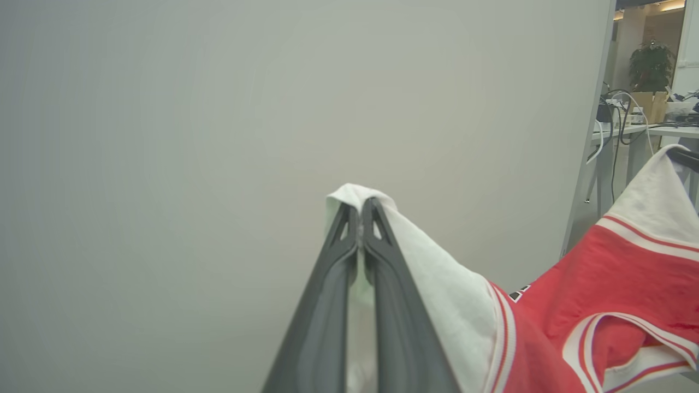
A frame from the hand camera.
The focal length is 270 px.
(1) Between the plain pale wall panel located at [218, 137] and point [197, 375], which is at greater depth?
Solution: point [197, 375]
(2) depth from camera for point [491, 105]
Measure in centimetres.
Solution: 49.2
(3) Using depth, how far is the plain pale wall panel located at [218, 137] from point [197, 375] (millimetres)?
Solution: 391
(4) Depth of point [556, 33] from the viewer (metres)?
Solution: 0.513
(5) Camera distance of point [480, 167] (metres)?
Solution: 0.515
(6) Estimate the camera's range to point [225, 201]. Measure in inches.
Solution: 14.9
